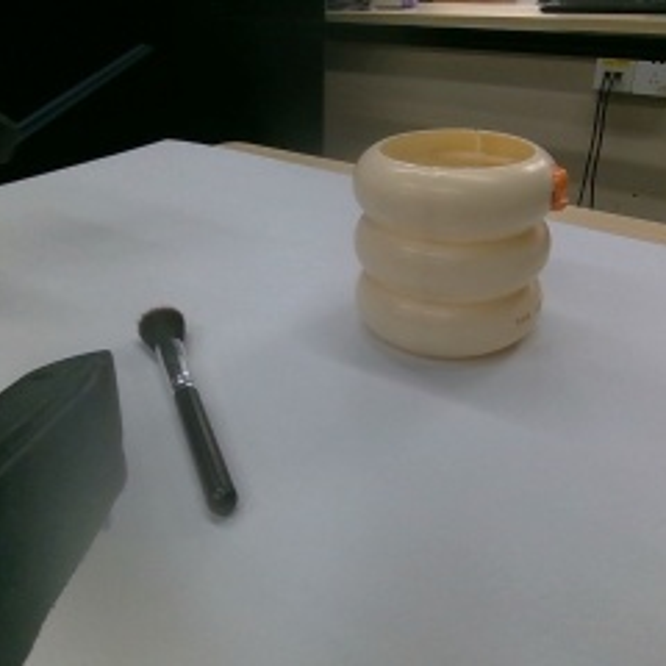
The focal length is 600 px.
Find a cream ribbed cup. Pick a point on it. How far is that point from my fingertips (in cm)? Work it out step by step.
Where the fingertips would meet: pixel (401, 377), depth ≈ 11.2 cm
Cream ribbed cup: pixel (453, 242), depth ≈ 27.8 cm
Forward = object depth − fingertip depth = 27.8 − 11.2 = 16.6 cm
Right of the fingertips ≈ 3.7 cm
Down from the fingertips ≈ -5.0 cm
Total distance = √(forward² + right² + down²) = √(16.6² + 3.7² + (-5.0)²) = 17.7 cm
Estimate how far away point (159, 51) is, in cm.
105.2
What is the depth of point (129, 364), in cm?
31.5
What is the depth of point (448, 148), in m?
0.338
